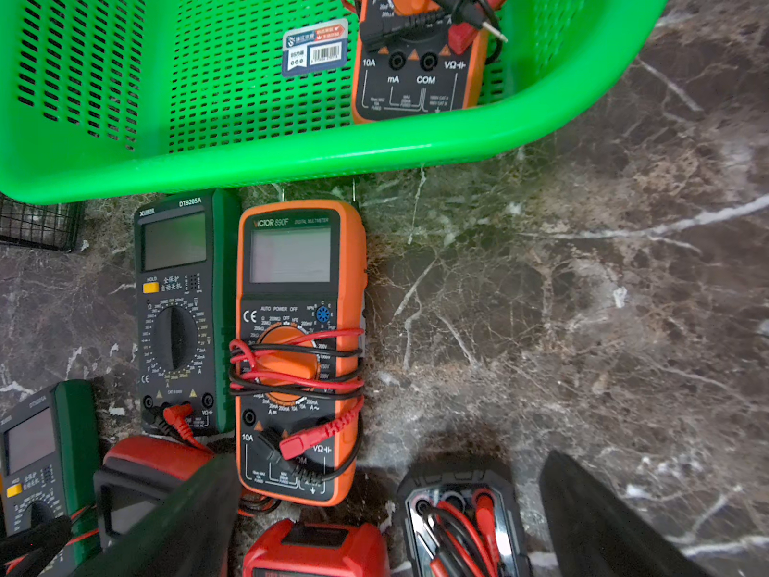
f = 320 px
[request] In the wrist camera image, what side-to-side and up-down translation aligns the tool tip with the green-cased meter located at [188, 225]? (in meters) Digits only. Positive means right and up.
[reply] (-0.153, 0.019)
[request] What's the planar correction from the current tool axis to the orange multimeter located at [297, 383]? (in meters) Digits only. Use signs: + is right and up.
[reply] (-0.050, -0.034)
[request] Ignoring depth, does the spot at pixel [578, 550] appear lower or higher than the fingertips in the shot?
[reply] Lower
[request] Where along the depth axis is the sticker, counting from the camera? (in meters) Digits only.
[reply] 0.245
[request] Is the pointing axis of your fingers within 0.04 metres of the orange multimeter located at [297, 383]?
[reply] No
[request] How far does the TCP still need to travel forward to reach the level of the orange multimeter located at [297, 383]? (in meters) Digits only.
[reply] 0.074
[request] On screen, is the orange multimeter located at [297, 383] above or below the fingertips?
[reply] Above
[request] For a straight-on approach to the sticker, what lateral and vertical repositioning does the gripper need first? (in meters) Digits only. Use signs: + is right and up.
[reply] (-0.059, 0.133)
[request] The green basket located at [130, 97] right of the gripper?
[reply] No
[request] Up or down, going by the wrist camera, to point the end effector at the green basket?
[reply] up
